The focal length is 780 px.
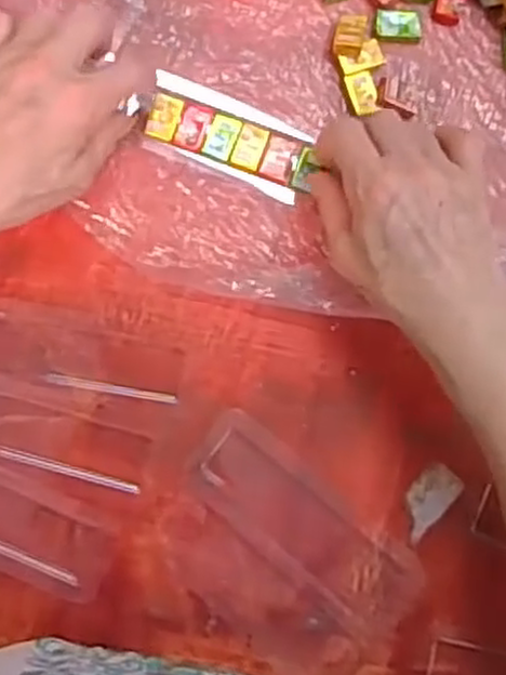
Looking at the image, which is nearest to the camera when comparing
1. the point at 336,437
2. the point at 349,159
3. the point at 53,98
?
the point at 53,98

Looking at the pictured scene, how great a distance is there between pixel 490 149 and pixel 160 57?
8.04 inches

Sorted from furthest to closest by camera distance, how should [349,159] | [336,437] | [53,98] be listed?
[336,437], [349,159], [53,98]

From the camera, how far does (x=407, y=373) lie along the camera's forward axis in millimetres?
462

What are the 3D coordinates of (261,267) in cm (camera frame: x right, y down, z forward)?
(0.4, -4.1, 44.8)

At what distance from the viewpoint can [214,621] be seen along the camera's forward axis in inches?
17.25

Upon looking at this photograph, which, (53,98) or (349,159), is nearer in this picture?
(53,98)

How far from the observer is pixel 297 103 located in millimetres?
455

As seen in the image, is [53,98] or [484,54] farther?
[484,54]

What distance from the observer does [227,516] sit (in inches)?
17.36

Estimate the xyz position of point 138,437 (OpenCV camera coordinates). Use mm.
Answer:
(-63, 53, 433)

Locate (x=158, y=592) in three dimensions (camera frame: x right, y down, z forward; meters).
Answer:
(-0.052, 0.135, 0.436)

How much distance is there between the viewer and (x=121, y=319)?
436mm

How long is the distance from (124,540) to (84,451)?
0.052 m

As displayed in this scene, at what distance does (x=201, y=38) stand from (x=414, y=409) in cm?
24.8

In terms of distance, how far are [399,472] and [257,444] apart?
0.081m

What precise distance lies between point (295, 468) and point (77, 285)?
0.516 ft

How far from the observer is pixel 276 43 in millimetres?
455

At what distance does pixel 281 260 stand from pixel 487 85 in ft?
0.550

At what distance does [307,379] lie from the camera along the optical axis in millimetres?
452

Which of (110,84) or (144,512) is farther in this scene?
(144,512)

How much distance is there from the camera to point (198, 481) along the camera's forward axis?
44.0cm

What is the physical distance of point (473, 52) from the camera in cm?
47.3
